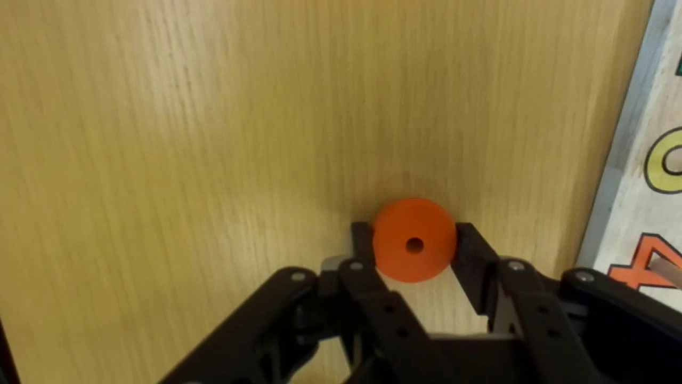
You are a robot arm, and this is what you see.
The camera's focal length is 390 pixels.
Prompt: How much is the distance from the surface at (440, 95) to the red-orange coin at pixel (415, 221), in cm? Number only.
Response: 5.2

Prompt: So is the red-orange coin at pixel (415, 221) further from the camera than 30 centimeters, would you say? (yes/no)
Response: no

Prompt: how far away is the surface at (309, 125) from the camera in this shot
(in cm) Number only.
Response: 16.0

Prompt: Compute the depth of the surface at (440, 95) in camera coordinates. (in cm) Number only.
Response: 15.7

Prompt: From where the camera sits, does the surface at (83, 103) lie nearer than the surface at (455, 293)? (yes/no)
Response: yes

Prompt: What's the camera depth reading for the surface at (408, 121), in cm? Number only.
Response: 16.0

Prompt: The surface at (455, 293) and the surface at (408, 121): distance, in cm? Number only.
Response: 8.3

